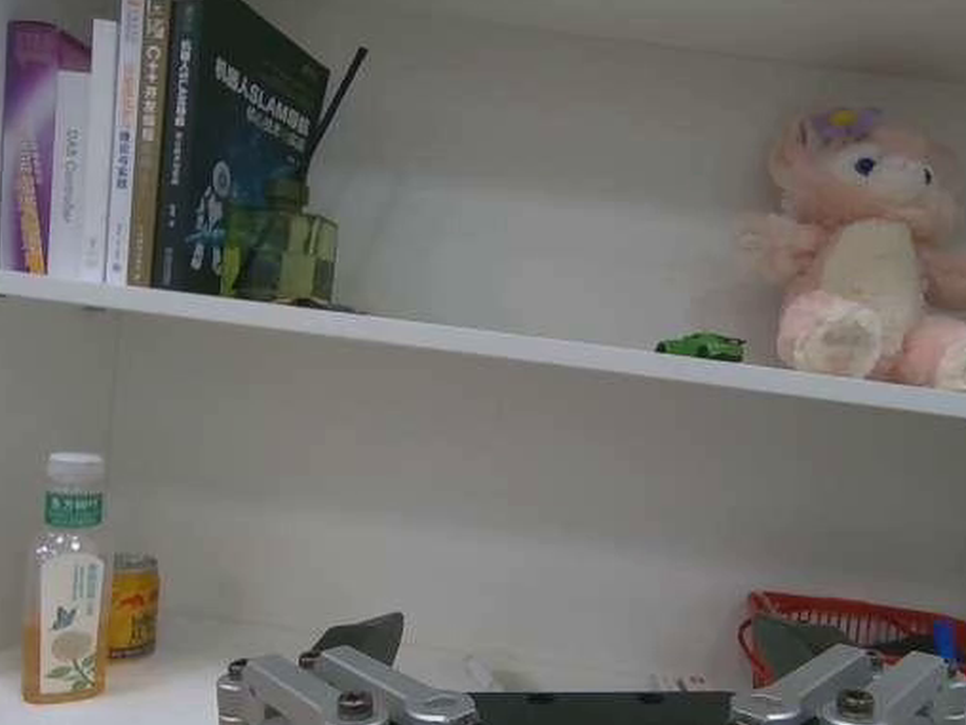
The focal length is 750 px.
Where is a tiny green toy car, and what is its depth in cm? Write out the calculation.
Location: (702, 347)
Opposite edges: (664, 339), (745, 351)
Size in the image = √((745 − 664)² + (351 − 339)²) = 82 px
Actual size ≈ 7.2 cm
Distance = focal length × actual size ÷ size in the image = 750 × 7.2 ÷ 82 = 65.9 cm
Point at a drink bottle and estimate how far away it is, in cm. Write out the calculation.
Location: (69, 573)
Opposite edges: (63, 700), (75, 453)
Size in the image = √((75 − 63)² + (700 − 453)²) = 247 px
Actual size ≈ 20.6 cm
Distance = focal length × actual size ÷ size in the image = 750 × 20.6 ÷ 247 = 62.6 cm
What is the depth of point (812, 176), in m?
0.709
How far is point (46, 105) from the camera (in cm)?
61.4
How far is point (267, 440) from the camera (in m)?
0.824
